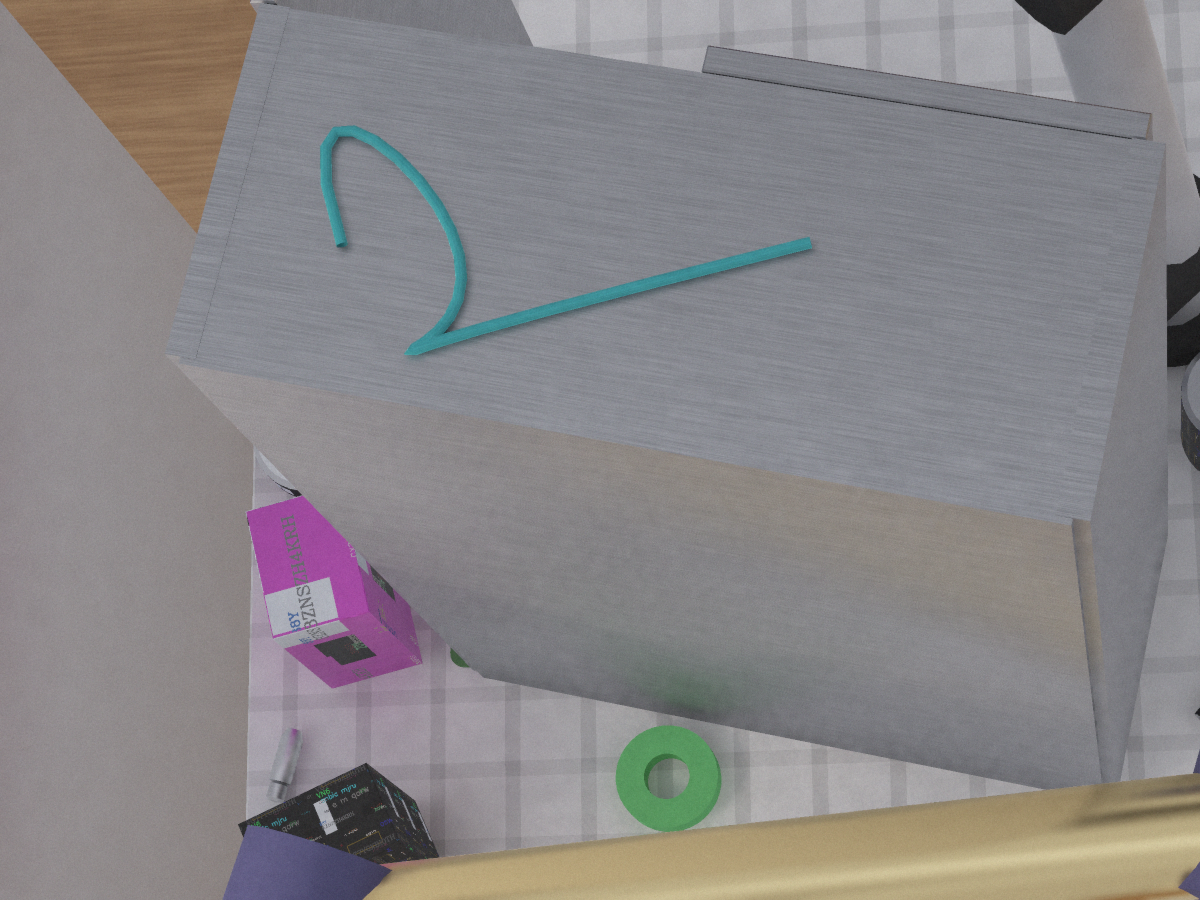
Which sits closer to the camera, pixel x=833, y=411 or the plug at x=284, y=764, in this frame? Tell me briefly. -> Going with pixel x=833, y=411.
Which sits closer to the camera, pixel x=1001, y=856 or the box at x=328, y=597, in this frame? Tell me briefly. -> Going with pixel x=1001, y=856.
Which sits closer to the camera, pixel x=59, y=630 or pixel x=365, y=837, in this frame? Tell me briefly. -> Going with pixel x=365, y=837.
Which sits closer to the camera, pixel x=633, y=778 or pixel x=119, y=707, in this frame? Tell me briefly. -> Going with pixel x=633, y=778.
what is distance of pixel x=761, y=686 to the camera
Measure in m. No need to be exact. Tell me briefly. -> About 2.1 metres from the camera.
